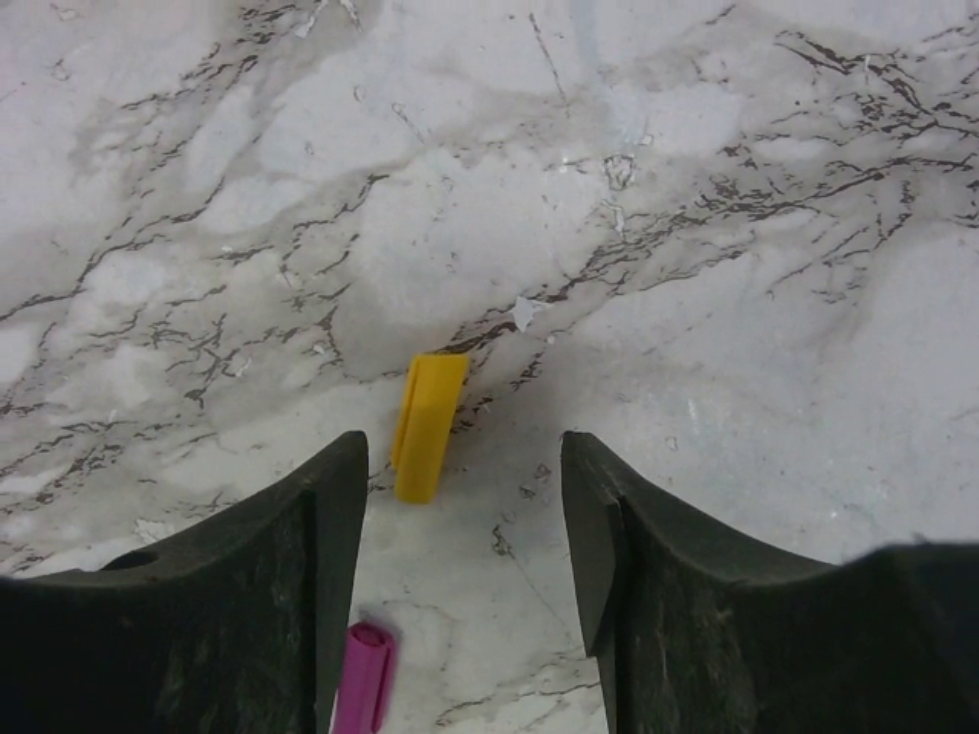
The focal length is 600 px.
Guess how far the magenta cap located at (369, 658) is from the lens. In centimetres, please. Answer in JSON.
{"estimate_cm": 16.7}
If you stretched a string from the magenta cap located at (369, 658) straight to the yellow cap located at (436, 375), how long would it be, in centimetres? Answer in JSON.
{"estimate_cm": 8.3}
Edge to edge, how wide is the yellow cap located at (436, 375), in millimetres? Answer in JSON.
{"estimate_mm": 14}
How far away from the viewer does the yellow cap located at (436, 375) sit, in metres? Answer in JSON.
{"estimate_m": 0.154}
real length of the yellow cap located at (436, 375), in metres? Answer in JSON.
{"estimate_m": 0.041}
